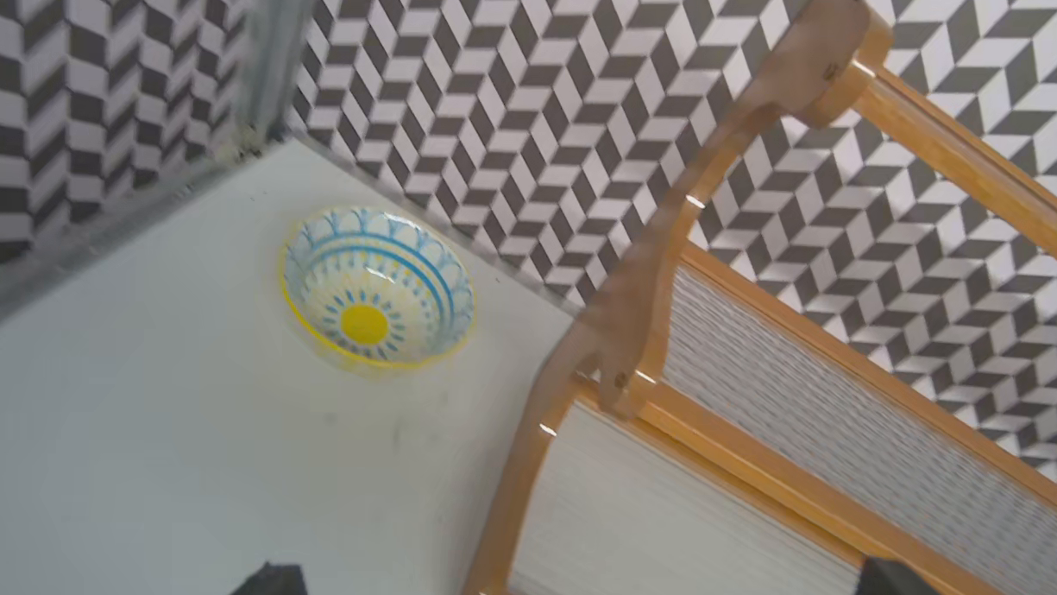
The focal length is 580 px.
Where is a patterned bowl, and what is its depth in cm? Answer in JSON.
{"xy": [378, 290], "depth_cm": 40.6}
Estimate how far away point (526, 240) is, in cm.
53.2
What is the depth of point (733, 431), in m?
0.26
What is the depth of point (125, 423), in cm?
29.7
